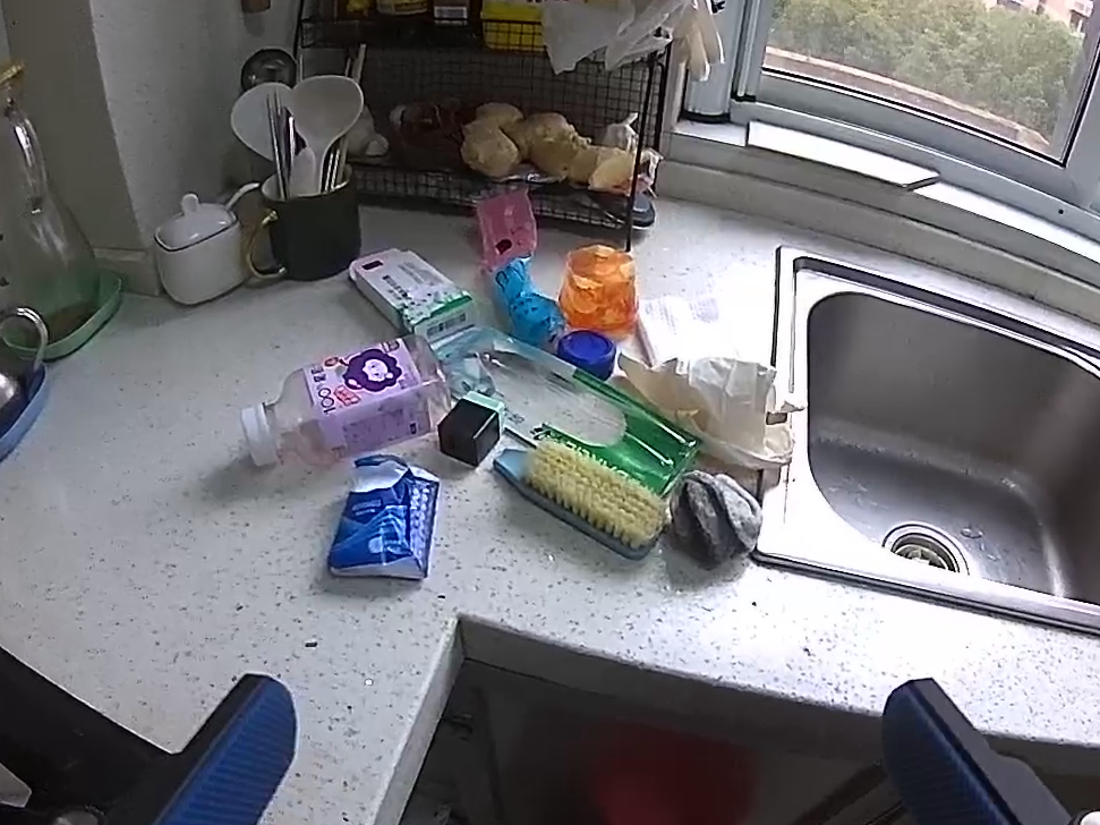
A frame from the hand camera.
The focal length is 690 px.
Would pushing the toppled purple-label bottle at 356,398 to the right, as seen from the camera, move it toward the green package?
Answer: yes
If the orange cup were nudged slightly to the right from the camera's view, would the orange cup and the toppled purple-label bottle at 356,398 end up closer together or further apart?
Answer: further apart
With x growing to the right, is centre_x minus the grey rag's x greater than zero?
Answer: no
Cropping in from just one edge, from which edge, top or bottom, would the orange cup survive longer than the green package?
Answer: bottom
